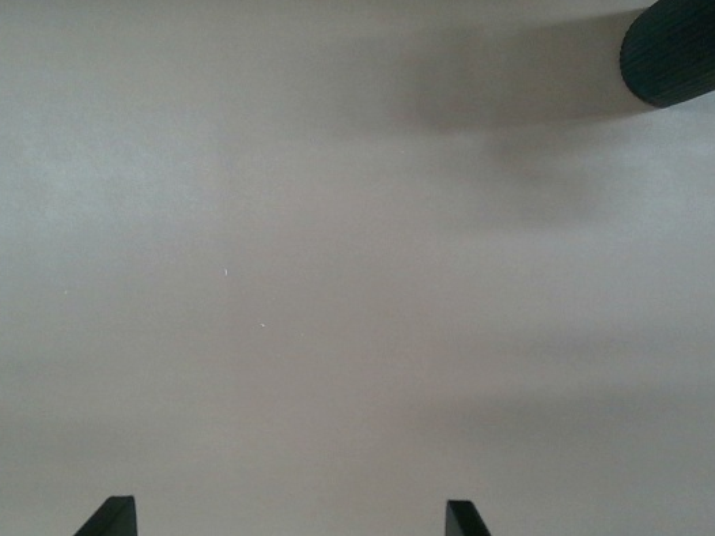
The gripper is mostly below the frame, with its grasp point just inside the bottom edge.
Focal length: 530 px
Prompt: Is the black cylinder at x=695, y=44 to the gripper's left or to its right? Return JSON.
Response: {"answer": "right"}

Prompt: Compute the distance along the gripper's forward axis from the finger tips to the black cylinder at x=695, y=44. In inches, please. Return JSON.
Response: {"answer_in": 9.9}

